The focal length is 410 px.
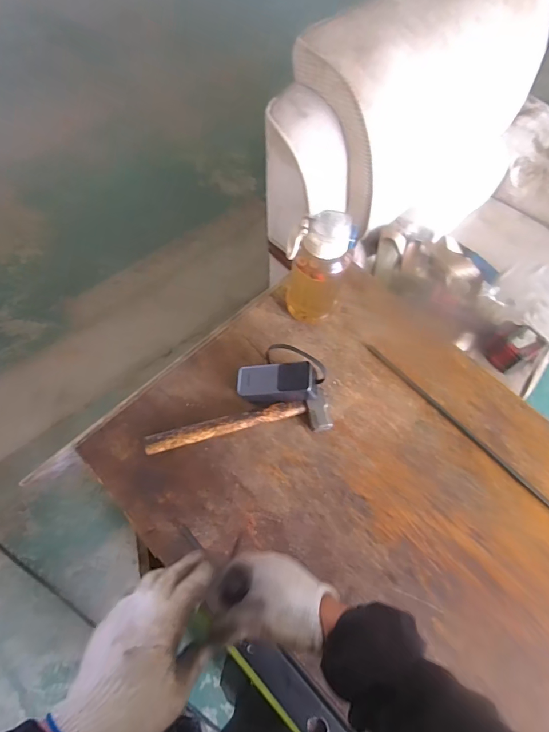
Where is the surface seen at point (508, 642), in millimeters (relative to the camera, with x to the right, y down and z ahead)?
(348, 412, 613)

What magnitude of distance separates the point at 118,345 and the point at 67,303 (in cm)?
32.5

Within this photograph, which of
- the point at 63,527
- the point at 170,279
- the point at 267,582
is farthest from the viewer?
the point at 170,279

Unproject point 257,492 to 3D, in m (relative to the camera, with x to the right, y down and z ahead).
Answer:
(-0.029, 0.209, 0.680)

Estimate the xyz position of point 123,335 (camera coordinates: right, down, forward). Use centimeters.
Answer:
(-56.5, -11.4, 153.5)

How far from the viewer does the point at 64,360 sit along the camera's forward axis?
1.442 metres

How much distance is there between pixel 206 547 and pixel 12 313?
5.028ft

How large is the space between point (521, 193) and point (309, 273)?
120.2 centimetres

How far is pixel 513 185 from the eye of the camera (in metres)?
1.442

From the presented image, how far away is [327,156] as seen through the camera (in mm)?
1002

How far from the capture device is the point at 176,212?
89.18 inches

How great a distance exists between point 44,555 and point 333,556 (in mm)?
1132

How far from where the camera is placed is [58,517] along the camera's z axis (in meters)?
1.358

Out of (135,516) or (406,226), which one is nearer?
(135,516)

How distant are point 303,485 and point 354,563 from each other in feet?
0.457

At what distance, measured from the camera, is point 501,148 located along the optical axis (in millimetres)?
1420

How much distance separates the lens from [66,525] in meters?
1.350

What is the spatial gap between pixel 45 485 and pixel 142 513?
3.003ft

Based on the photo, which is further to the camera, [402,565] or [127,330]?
[127,330]

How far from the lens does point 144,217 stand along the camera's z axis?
2232 millimetres

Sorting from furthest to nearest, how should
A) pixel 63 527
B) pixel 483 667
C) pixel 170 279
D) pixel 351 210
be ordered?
pixel 170 279, pixel 63 527, pixel 351 210, pixel 483 667

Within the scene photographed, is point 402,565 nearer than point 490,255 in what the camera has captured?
Yes

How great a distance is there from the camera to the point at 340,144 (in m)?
1.001
